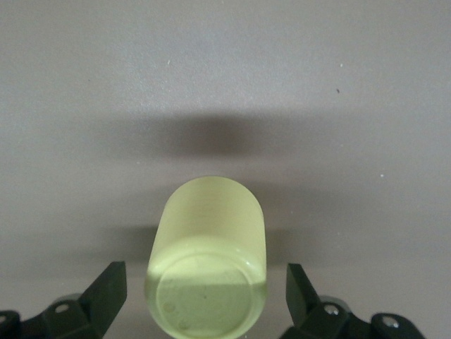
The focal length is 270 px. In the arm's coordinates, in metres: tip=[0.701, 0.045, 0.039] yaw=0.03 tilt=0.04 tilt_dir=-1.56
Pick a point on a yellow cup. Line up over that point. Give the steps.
Yellow cup: at (206, 289)
Where the gripper would land: (209, 270)
Gap right in the picture ≈ 0.001 m
Gap up in the picture ≈ 0.014 m (measured parallel to the ground, though from here the point appears below the landing spot)
Picture right, in the arm's axes = (cos(yaw), sin(yaw)) = (cos(0.03), sin(0.03)) = (1.000, 0.030)
Picture up, in the arm's axes = (-sin(yaw), cos(yaw)) = (-0.030, 1.000)
Move = gap right * picture right + gap up * picture up = 0.001 * (1.000, 0.030) + 0.014 * (-0.030, 1.000) = (0.001, 0.014) m
New position = tip + move = (0.701, 0.045) + (0.001, 0.014) = (0.702, 0.059) m
Distance to move = sqrt(0.001^2 + 0.014^2) = 0.014 m
Lined up to begin with (within 0.02 m)? 0.014 < 0.02, so yes
